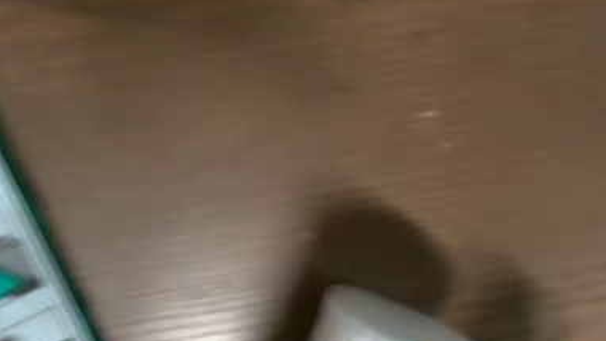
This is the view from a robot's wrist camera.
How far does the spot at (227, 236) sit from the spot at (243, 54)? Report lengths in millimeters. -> They're about 78 millimeters apart.
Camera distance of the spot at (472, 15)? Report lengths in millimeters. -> Roughly 248 millimeters.
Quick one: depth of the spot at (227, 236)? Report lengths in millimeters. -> That's 226 millimeters.
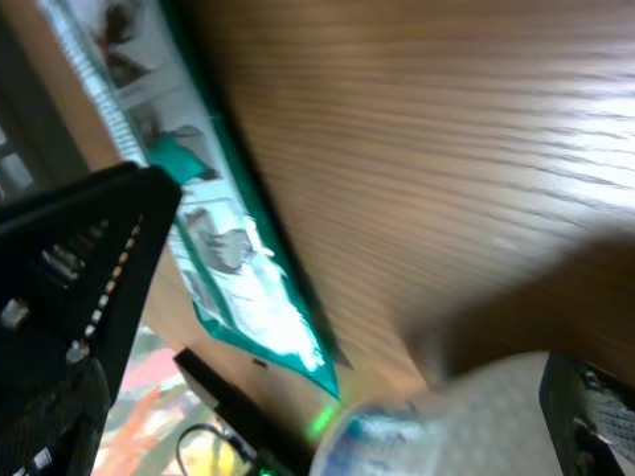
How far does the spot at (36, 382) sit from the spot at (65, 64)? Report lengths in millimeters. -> They're about 238 millimeters apart.
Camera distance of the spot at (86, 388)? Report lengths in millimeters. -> Roughly 88 millimeters.
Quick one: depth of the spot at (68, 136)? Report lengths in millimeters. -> That's 369 millimeters.
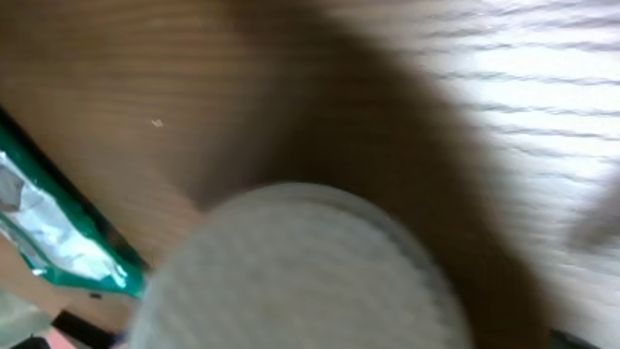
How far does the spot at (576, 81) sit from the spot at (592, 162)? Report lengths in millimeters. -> They're about 16 millimeters apart.
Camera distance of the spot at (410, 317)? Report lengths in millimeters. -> Roughly 100 millimeters.
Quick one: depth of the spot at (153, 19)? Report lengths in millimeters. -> That's 116 millimeters.
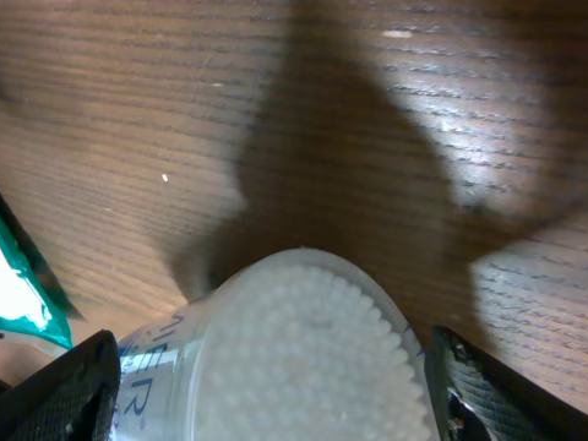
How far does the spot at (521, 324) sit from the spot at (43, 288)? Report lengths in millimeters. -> They're about 217 millimeters apart.
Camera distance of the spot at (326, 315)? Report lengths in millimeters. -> Roughly 100 millimeters.
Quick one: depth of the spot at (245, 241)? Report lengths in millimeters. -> That's 127 millimeters.
